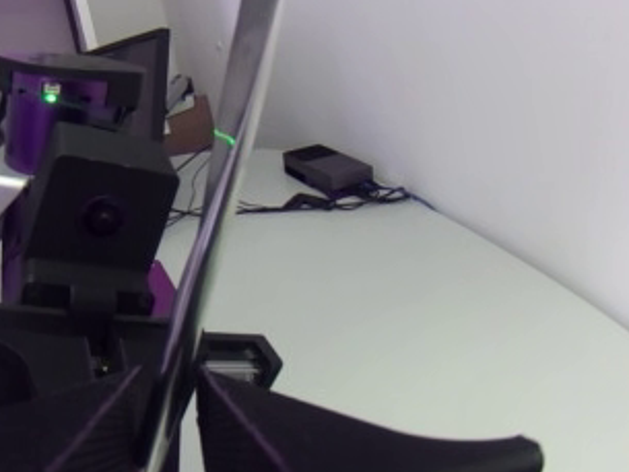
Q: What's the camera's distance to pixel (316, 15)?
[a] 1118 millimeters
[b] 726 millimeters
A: [a] 1118 millimeters
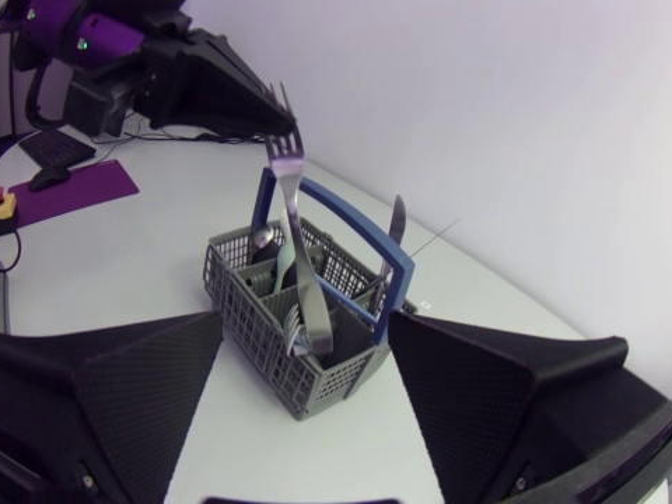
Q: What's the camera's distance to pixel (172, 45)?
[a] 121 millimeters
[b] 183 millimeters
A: [a] 121 millimeters
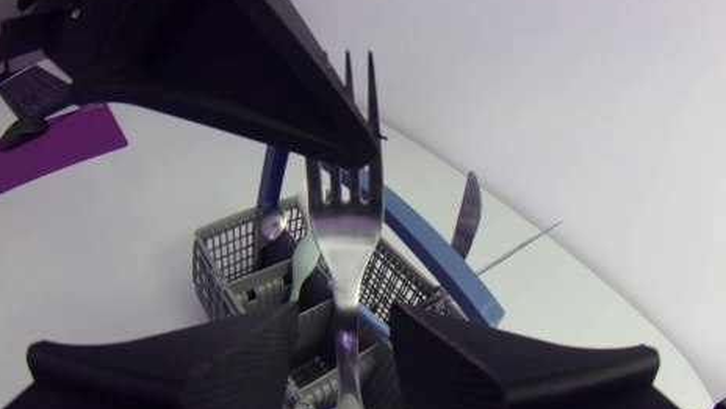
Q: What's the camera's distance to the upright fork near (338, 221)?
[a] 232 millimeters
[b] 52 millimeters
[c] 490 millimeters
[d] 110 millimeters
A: [d] 110 millimeters
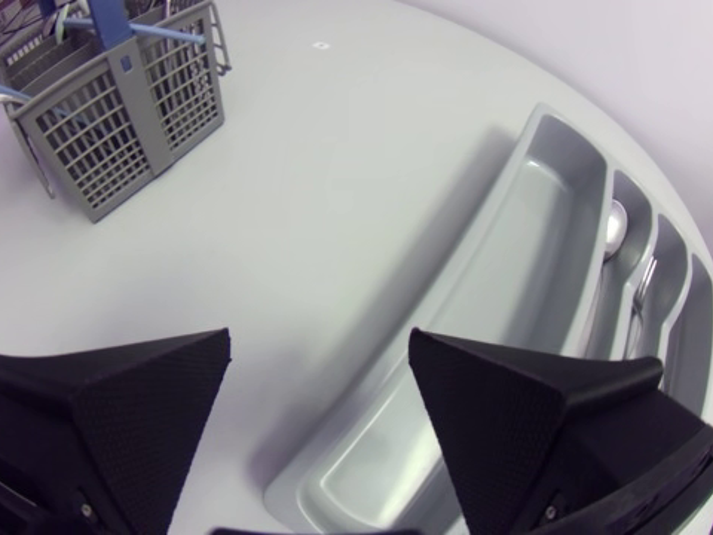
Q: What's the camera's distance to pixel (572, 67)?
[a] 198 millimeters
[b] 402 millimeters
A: [b] 402 millimeters
